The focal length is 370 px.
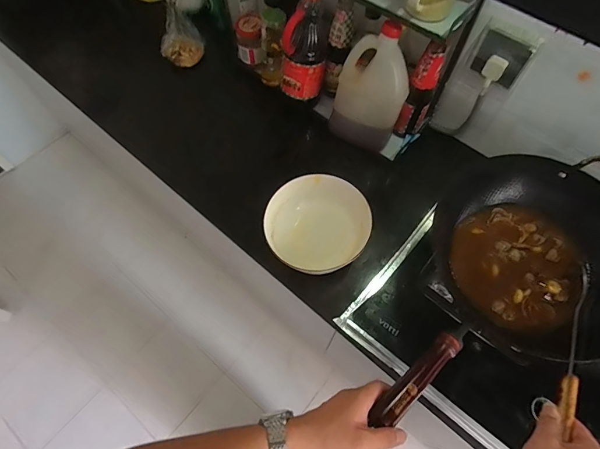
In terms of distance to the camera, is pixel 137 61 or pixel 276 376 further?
pixel 137 61

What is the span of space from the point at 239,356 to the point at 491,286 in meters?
1.02

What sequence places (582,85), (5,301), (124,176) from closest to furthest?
(582,85) → (5,301) → (124,176)

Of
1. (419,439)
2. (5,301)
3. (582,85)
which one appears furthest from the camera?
(5,301)

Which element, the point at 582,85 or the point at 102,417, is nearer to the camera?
the point at 582,85

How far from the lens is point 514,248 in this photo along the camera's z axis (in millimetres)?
658

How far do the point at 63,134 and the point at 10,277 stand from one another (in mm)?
740

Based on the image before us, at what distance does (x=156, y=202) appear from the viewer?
229.5 cm

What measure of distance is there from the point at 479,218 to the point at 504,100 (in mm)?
248

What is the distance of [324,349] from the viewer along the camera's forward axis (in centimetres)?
135.1

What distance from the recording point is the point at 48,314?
1426 mm

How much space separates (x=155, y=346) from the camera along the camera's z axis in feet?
4.66

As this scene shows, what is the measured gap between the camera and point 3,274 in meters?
1.61

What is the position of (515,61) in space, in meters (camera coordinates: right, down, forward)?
(0.389, -0.294, 0.673)

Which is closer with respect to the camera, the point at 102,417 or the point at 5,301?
the point at 102,417

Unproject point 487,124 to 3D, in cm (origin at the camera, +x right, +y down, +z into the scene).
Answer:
(40.5, -21.6, 80.6)

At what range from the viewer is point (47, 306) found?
59.63 inches

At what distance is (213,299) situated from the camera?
4.869 ft

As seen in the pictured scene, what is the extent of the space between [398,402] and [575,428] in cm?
18.9

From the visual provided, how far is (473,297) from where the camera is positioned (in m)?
0.62

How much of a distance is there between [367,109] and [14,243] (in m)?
1.64

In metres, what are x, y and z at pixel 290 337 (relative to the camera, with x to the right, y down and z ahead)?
(-0.036, 0.422, 1.393)

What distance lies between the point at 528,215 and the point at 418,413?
2.893 ft
